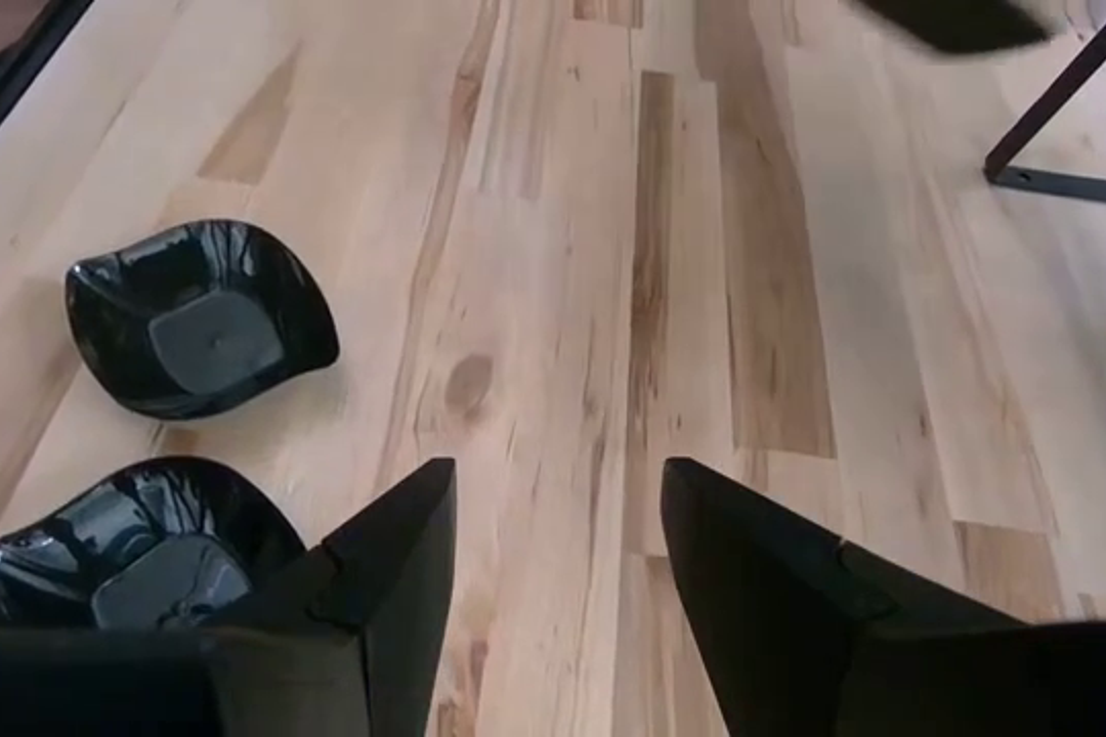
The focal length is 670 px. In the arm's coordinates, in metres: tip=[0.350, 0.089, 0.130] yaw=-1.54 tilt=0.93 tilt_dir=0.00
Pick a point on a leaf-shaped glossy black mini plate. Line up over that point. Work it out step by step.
Leaf-shaped glossy black mini plate: pixel (195, 308)
Going straight down, the gripper lands at: (523, 643)
Offset right in the picture ~ -0.136 m
Offset up in the picture ~ 0.127 m
Picture right, in the arm's axes = (cos(yaw), sin(yaw)) = (cos(-1.54), sin(-1.54)) = (0.031, -1.000)
Picture up, in the arm's axes = (-sin(yaw), cos(yaw)) = (1.000, 0.031)
Move = offset right * picture right + offset up * picture up = -0.136 * (0.031, -1.000) + 0.127 * (1.000, 0.031) = (0.123, 0.140) m
New position = tip + move = (0.350, 0.089) + (0.123, 0.140) = (0.473, 0.229) m
Distance to move = sqrt(0.123**2 + 0.140**2) = 0.186 m
Lined up before the move (within 0.02 m)? 0.186 >= 0.02, so no
